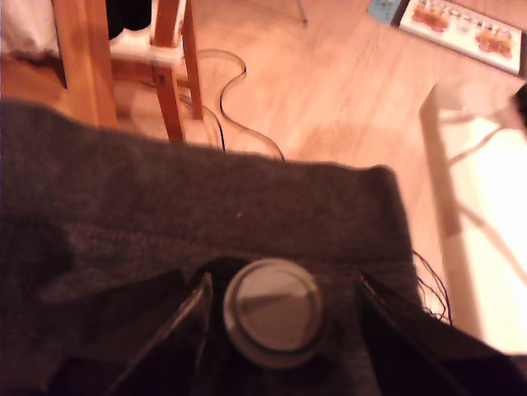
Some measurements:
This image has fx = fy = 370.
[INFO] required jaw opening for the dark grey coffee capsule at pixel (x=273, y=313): 3.4 cm
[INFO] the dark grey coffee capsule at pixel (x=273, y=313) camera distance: 12.0 cm
